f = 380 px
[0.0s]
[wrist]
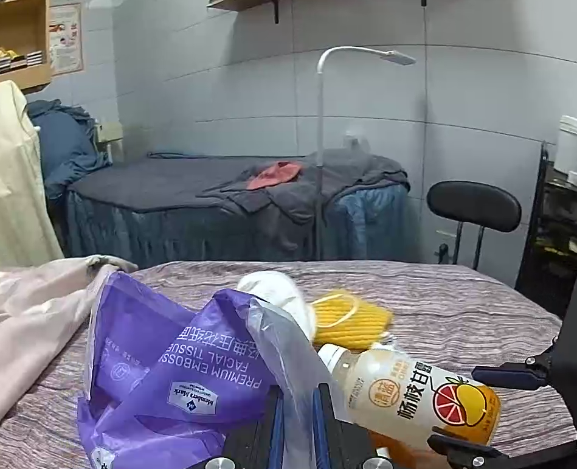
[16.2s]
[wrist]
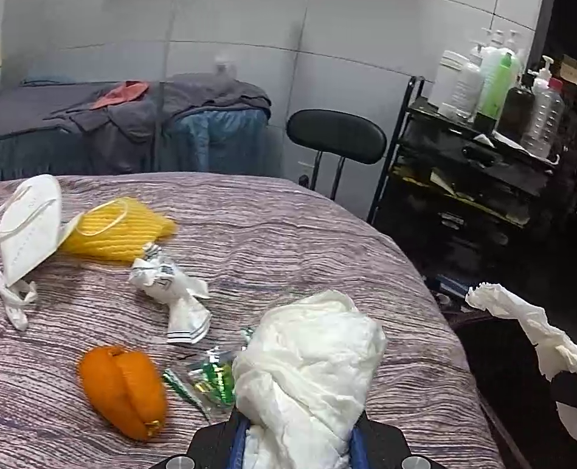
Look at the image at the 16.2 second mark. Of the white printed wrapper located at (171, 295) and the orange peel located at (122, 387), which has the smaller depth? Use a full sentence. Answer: In the depth comparison of the white printed wrapper located at (171, 295) and the orange peel located at (122, 387), the closer one is the orange peel.
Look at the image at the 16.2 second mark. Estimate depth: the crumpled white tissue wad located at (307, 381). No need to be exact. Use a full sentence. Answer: The crumpled white tissue wad located at (307, 381) sits 10cm from the camera.
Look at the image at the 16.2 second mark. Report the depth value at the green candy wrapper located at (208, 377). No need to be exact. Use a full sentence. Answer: The camera is separated from the green candy wrapper located at (208, 377) by 26cm.
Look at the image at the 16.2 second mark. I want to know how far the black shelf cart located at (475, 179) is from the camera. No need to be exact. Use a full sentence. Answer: The camera depth at the black shelf cart located at (475, 179) is 69cm.
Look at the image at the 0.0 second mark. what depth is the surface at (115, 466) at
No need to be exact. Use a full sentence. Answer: The depth of the surface at (115, 466) is 12cm.
